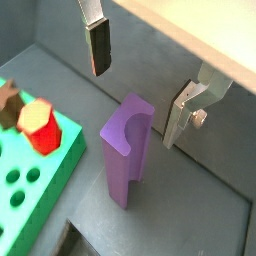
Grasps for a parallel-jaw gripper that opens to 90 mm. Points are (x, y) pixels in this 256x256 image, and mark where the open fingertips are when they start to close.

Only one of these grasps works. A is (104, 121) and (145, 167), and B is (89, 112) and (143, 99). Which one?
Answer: A

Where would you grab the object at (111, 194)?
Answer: [[96, 149], [156, 130]]

